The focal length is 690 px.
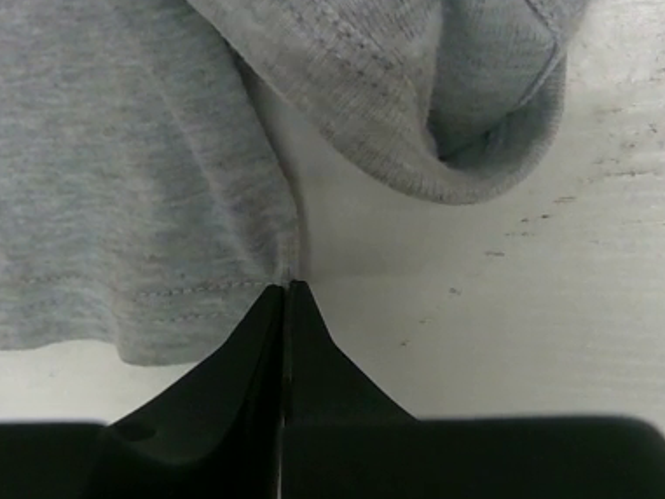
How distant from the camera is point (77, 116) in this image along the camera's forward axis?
160 mm

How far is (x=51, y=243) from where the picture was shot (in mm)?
172

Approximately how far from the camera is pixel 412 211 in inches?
5.65

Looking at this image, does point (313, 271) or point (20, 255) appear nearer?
point (313, 271)

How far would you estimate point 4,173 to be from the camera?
17.1 centimetres

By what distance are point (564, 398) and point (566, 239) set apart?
3.4 centimetres

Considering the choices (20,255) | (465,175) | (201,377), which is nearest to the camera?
(201,377)

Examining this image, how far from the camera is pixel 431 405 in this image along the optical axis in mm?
154

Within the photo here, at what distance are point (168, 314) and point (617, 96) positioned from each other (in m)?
0.108

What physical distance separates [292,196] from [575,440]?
119 mm

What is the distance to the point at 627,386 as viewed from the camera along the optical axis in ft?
0.457

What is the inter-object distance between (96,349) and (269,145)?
0.076 m

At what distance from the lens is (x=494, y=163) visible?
0.398 ft

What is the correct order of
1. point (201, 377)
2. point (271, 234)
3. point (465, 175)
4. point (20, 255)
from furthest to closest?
point (20, 255)
point (271, 234)
point (465, 175)
point (201, 377)

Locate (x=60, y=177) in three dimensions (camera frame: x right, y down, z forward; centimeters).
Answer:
(-6.7, -1.8, 16.6)

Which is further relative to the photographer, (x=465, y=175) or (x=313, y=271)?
(x=313, y=271)

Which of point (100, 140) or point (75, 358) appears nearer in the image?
point (100, 140)

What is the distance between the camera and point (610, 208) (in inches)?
5.19

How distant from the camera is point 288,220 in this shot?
0.149m

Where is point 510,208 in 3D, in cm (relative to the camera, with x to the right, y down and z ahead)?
(3.5, -0.8, 13.7)

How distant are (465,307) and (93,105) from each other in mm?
96

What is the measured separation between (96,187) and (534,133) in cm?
10.2

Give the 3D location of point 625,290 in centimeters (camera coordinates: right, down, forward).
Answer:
(5.7, 0.8, 13.5)
